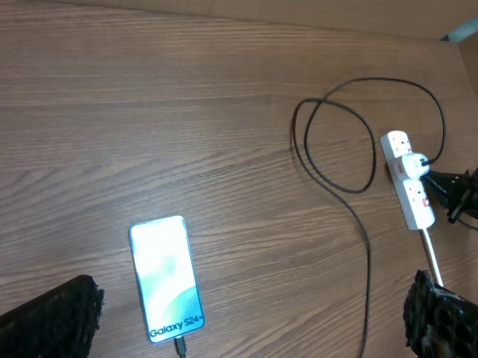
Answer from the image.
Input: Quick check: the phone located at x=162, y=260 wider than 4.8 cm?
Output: yes
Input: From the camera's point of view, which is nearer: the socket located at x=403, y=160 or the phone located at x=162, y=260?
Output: That's the phone.
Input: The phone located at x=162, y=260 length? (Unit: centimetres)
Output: My estimate is 16.0 cm.
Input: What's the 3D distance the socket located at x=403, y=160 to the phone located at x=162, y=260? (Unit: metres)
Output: Just about 0.480 m.
